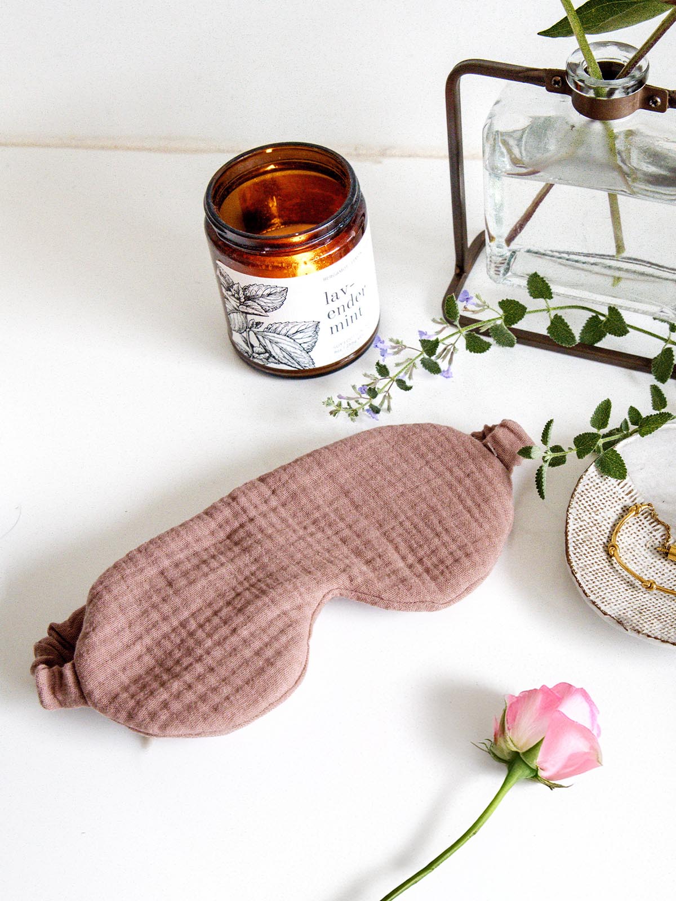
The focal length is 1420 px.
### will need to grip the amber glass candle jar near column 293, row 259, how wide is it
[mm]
70 mm.

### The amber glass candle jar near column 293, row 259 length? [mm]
105 mm.

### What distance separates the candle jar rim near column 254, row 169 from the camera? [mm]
651 mm.

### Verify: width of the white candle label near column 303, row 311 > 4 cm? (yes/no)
Yes.

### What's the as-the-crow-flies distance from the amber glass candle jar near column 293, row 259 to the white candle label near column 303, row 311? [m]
0.027 m.

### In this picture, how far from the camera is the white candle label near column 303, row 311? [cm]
62.8 cm.

